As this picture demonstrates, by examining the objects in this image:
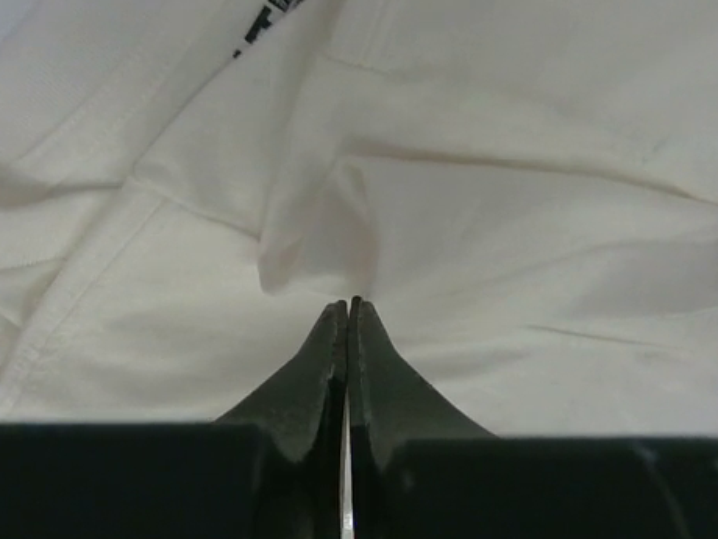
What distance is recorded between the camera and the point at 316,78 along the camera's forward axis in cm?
13.8

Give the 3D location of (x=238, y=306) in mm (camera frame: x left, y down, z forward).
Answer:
(37, 11, 186)

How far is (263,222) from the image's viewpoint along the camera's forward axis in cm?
16.5

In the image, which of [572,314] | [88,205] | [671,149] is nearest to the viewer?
[88,205]

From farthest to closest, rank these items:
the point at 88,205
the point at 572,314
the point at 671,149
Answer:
the point at 572,314, the point at 671,149, the point at 88,205

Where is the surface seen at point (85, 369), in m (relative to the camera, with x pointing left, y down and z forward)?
(0.082, 0.030, 0.183)

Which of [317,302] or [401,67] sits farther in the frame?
[317,302]

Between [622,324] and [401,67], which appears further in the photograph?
[622,324]

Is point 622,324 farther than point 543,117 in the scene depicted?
Yes

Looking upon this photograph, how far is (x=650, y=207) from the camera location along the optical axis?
192mm

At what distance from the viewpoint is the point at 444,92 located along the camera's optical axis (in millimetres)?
144

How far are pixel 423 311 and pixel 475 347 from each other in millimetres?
47

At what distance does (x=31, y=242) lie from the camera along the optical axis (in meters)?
0.152

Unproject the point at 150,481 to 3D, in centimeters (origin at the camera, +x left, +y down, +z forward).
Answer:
(1.1, 1.1, 3.2)

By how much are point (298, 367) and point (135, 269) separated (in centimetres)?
8.5

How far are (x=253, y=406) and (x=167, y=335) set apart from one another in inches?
4.42

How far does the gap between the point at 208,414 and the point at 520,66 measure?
147mm

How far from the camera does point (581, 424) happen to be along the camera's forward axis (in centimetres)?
30.4

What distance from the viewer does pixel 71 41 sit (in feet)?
0.419

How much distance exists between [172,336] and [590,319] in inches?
5.64

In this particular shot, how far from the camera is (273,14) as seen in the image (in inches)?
5.25

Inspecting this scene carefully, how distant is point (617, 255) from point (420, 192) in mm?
83

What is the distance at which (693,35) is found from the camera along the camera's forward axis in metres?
0.149
